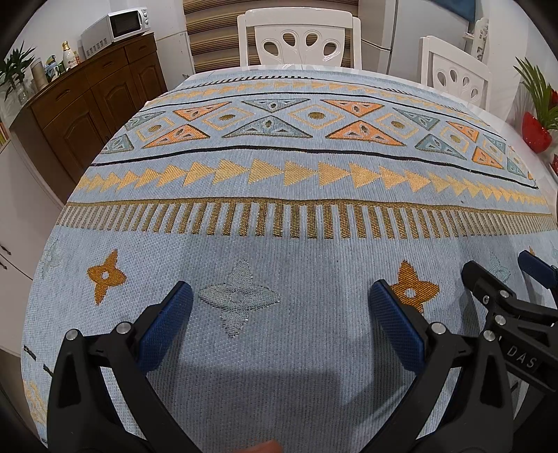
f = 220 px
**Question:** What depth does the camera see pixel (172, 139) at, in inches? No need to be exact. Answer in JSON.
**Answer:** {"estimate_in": 8}

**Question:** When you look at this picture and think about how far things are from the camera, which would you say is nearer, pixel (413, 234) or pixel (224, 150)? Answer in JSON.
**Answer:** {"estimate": "pixel (413, 234)"}

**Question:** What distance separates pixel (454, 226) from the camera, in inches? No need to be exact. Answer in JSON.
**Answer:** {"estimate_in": 5}

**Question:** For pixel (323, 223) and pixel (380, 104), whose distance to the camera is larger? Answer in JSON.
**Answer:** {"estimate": "pixel (380, 104)"}

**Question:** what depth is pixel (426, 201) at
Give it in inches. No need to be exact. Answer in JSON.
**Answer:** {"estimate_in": 6}

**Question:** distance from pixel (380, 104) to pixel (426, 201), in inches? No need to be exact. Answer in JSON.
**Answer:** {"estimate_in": 7}

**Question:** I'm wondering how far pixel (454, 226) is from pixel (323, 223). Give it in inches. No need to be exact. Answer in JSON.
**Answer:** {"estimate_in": 4}

